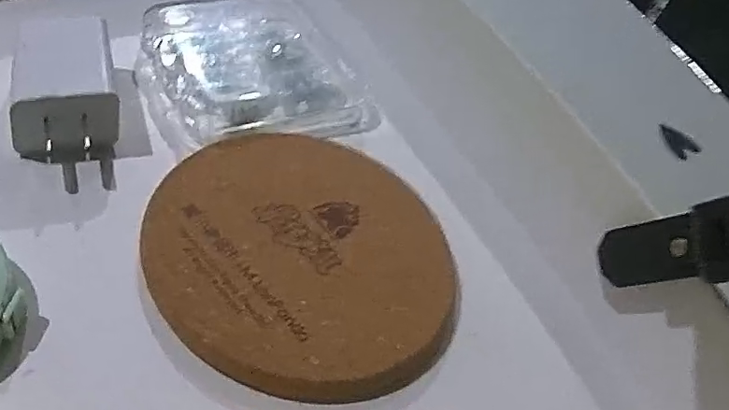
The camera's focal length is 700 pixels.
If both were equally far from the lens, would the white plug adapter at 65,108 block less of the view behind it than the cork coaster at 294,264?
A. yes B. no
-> A
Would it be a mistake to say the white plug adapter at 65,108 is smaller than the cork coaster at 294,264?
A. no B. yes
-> A
